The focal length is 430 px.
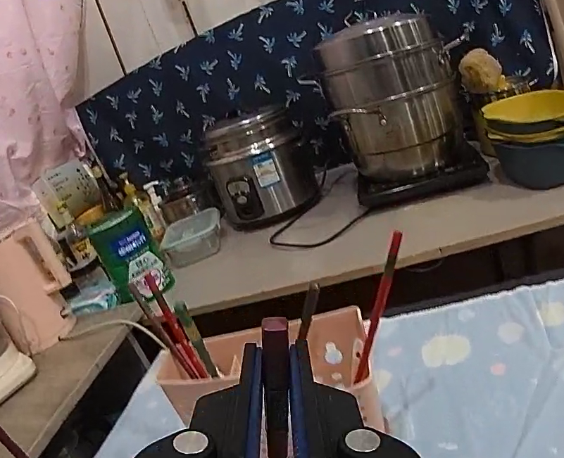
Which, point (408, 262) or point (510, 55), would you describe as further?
point (510, 55)

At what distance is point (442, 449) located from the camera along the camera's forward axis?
0.35m

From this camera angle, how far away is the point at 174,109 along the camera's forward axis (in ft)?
4.18

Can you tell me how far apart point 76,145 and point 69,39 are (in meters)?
0.37

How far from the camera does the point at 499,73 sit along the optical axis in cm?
86.4

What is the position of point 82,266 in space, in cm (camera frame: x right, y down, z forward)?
(-50.8, 9.3, 102.6)

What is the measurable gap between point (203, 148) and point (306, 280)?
484mm

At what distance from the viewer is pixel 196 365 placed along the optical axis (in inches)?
15.62

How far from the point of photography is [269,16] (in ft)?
3.64

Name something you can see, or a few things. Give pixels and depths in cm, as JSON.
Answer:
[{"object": "light blue dotted cloth", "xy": [522, 410], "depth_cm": 35.2}]

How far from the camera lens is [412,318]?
1.849ft

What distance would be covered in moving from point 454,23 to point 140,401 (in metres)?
1.14

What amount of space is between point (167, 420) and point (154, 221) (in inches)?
30.68

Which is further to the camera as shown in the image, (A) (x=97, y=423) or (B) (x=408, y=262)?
(A) (x=97, y=423)

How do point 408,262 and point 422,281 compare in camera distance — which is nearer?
point 408,262

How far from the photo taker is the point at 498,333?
0.47 metres

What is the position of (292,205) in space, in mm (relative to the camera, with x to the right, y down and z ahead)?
(25, -55, 1038)

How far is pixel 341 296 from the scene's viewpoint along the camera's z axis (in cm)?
77.4
